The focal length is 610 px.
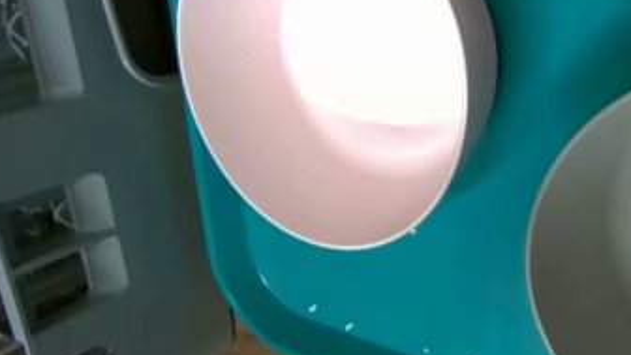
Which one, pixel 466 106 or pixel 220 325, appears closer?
pixel 466 106

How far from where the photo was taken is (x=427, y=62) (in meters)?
0.216

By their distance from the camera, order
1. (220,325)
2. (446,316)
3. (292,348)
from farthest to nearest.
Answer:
(220,325), (292,348), (446,316)

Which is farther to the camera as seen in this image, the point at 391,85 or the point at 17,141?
the point at 17,141

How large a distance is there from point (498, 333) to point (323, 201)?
88mm

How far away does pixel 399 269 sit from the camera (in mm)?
262

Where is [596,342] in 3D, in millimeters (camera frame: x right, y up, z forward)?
(86, -51, 177)

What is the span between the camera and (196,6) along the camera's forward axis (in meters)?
0.225

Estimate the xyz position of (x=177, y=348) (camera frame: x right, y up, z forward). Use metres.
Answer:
(-0.071, -0.090, 0.342)

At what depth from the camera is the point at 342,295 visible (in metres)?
0.291

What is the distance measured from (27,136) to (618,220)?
23.0cm

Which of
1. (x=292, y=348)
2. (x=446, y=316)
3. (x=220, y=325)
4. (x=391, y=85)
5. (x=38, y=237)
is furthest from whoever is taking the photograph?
(x=220, y=325)

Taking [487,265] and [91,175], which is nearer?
[487,265]

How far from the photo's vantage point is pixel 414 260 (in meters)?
0.255

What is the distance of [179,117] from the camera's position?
0.314 m

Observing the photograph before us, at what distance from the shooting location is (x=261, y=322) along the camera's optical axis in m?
0.319

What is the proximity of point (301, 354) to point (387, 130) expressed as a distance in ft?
0.422

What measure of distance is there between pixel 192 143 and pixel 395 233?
0.144 meters

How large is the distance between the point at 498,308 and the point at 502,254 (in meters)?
0.024

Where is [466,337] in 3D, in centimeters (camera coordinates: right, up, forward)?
(6.3, -6.7, 25.0)

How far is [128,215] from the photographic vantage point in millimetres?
307

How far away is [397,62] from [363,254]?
9.2 cm

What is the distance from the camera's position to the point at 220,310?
1.170 ft
